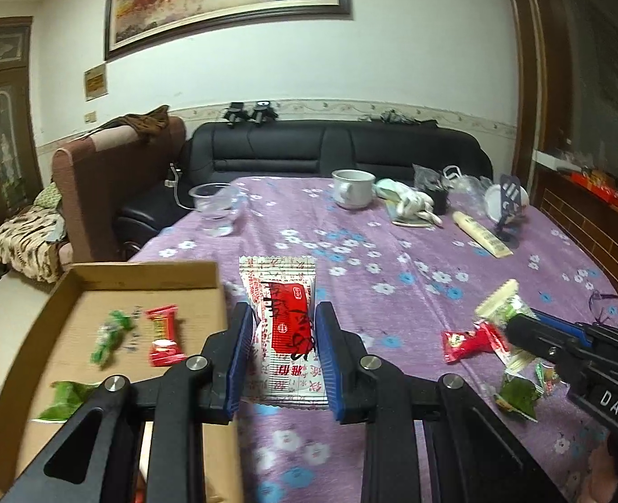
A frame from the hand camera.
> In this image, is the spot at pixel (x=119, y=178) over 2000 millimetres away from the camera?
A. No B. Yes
A.
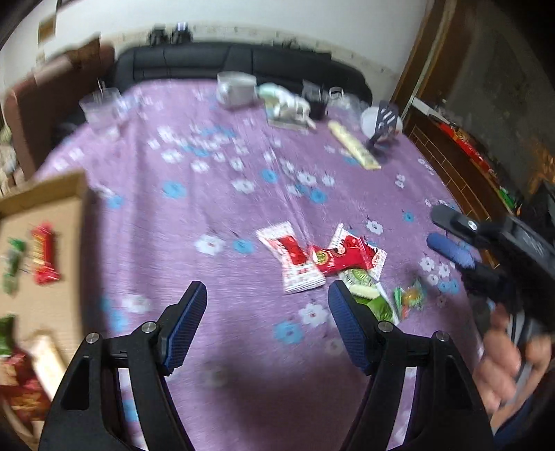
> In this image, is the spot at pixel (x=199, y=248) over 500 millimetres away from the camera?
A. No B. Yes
A.
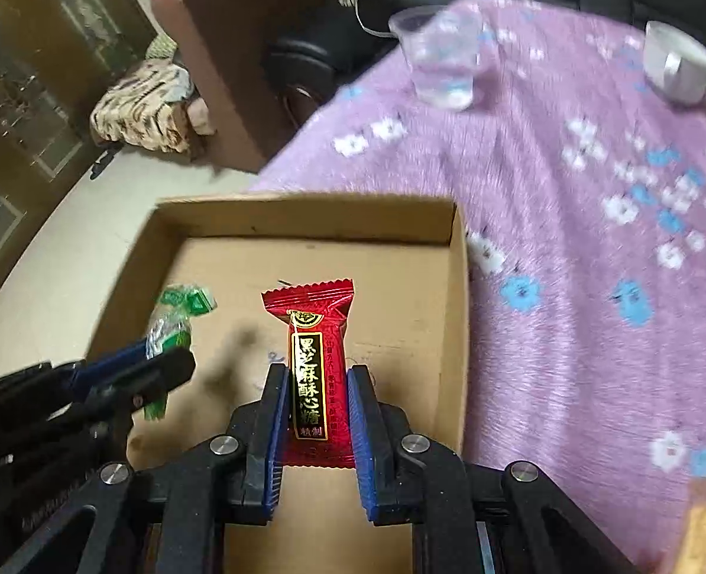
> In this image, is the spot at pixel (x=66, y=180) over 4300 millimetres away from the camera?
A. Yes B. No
B.
